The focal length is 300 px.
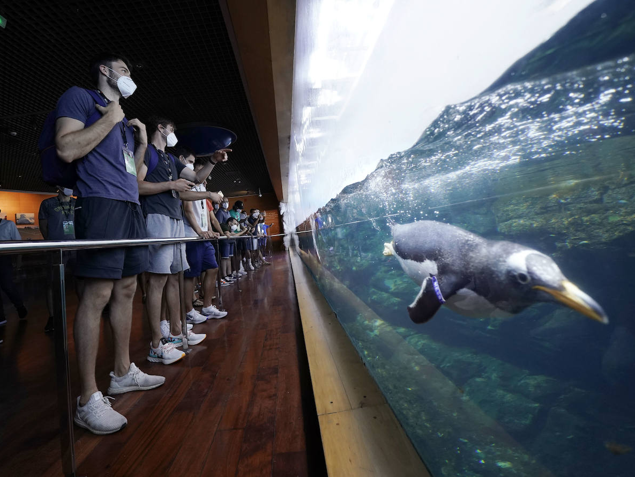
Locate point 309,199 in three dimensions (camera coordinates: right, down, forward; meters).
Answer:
(-0.08, -0.45, 3.49)

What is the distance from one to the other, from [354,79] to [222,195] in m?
1.93

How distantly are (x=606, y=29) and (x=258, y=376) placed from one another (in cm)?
179

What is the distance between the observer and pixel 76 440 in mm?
1200

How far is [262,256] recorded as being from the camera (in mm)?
9925

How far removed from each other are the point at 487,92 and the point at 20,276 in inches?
162

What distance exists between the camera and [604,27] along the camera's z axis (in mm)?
330

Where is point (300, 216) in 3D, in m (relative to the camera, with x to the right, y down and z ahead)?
(-0.30, -0.41, 5.62)

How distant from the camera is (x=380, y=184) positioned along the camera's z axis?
3.28ft

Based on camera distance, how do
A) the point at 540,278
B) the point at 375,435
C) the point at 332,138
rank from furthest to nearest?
the point at 332,138 → the point at 375,435 → the point at 540,278

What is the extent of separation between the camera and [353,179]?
128cm

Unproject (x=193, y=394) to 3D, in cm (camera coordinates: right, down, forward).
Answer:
(-61, 77, 151)

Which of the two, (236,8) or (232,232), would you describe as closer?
(236,8)

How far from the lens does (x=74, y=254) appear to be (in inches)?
53.4

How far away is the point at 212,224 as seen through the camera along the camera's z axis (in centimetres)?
388

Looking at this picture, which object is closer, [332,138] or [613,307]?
[613,307]

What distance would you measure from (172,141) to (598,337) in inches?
101

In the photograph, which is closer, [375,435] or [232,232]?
[375,435]

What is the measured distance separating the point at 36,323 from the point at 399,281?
4.21m

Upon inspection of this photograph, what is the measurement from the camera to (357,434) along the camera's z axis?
1023 millimetres

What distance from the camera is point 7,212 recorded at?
11393 mm

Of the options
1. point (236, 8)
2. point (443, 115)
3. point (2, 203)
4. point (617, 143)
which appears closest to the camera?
point (617, 143)

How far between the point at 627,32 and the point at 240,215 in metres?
8.64
